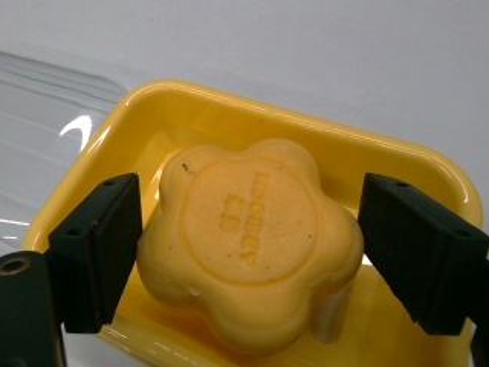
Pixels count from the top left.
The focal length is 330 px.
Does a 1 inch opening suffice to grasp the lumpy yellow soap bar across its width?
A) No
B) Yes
A) No
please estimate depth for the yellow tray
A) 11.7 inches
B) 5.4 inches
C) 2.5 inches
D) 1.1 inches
B) 5.4 inches
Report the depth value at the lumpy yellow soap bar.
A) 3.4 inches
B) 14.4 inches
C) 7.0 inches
A) 3.4 inches
